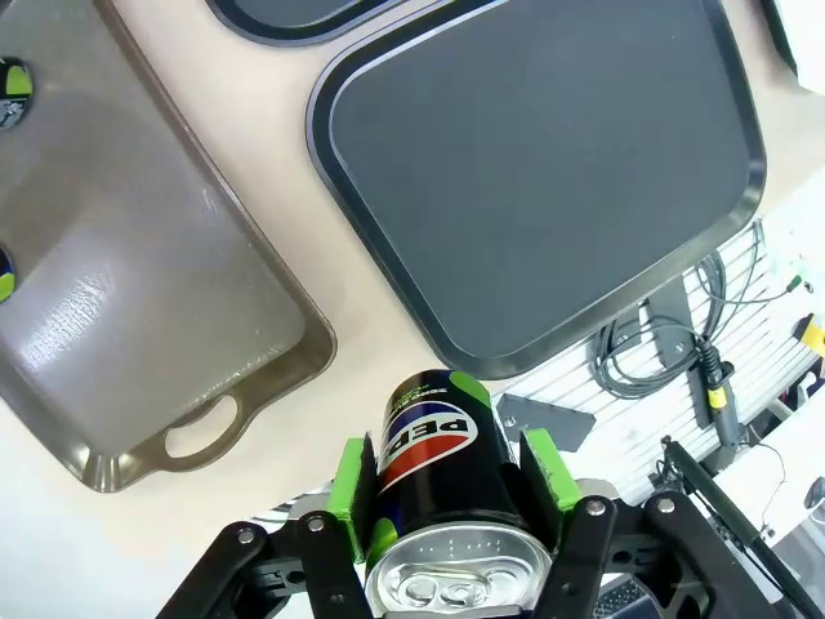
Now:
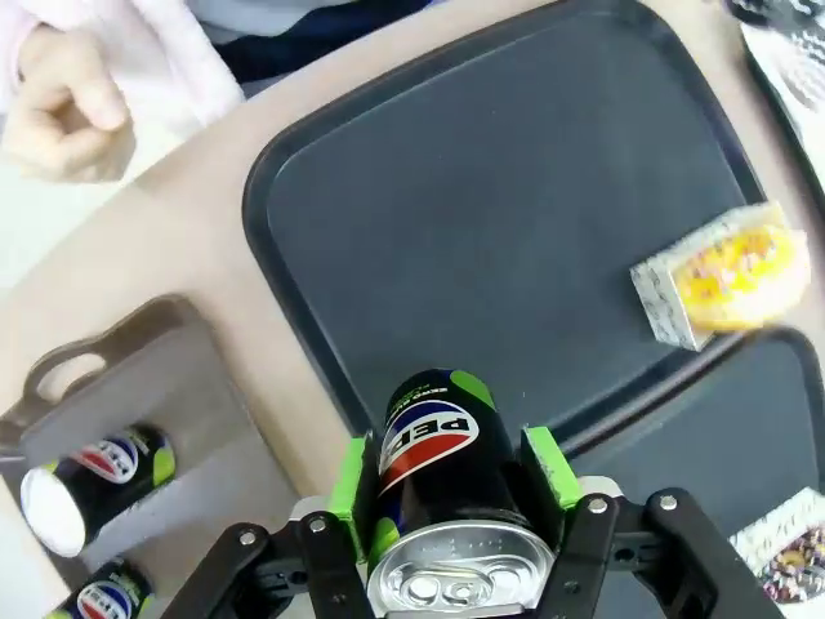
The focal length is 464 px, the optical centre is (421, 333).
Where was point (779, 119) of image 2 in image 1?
out of view
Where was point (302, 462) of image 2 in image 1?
[155, 45]
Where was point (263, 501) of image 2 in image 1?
[115, 101]
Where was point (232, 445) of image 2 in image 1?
[88, 50]
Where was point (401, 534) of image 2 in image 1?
moved
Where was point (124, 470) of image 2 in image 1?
out of view
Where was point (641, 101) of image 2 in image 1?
out of view
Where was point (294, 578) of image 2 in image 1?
on the gripper
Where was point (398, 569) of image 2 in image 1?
moved
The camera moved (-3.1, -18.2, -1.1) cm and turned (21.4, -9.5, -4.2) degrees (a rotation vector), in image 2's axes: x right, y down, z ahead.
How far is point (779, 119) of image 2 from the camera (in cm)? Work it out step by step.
Same point in image 1: out of view, so can't triangulate
Depth by eye ~ 27.9 cm
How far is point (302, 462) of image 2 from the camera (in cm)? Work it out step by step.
Same point in image 1: (155, 45)
Lens distortion: too large to triangulate
Depth by eye ~ 30.6 cm
